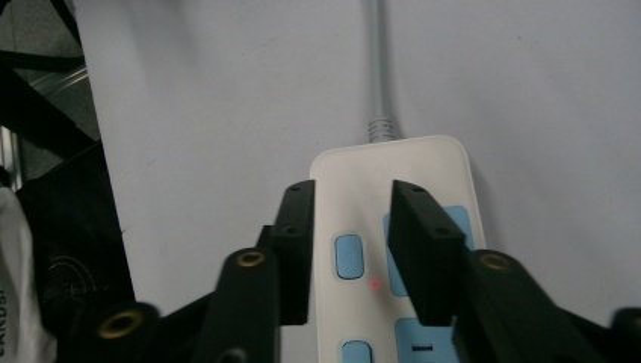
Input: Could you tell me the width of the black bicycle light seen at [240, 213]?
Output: No black bicycle light in view.
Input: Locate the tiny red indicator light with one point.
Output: [374, 286]
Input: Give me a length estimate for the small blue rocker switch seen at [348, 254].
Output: 2 centimeters.
